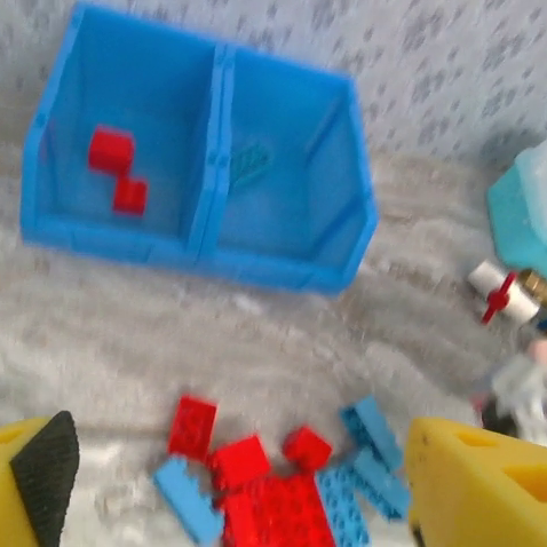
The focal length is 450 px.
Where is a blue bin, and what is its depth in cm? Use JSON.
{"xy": [272, 103], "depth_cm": 52.4}
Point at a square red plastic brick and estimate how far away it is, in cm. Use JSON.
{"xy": [112, 147], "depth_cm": 46.2}
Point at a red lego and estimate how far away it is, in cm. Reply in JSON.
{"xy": [193, 423], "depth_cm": 36.8}
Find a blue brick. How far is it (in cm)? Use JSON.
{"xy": [200, 521], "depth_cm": 32.5}
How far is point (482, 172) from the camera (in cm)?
68.7
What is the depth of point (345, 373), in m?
0.45
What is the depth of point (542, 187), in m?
0.55
